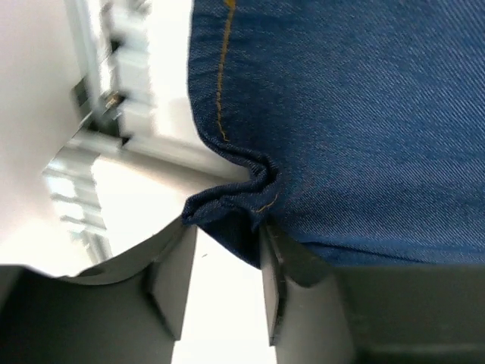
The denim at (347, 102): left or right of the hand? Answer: right
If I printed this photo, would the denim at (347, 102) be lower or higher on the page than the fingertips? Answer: higher
